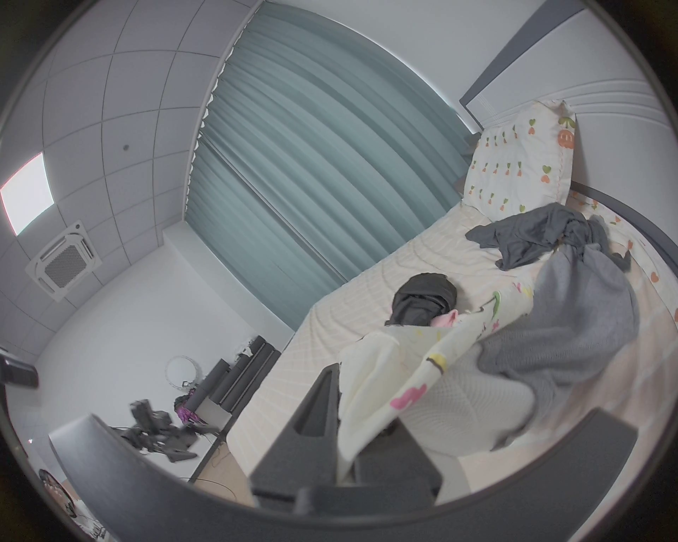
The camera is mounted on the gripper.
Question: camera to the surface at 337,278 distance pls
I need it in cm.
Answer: 198.2 cm

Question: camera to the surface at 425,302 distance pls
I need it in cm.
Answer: 43.5 cm

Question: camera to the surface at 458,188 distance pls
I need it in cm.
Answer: 108.5 cm

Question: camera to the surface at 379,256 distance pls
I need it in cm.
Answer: 165.8 cm

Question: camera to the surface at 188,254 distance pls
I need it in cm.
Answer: 246.9 cm

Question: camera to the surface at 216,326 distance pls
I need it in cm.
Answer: 252.5 cm

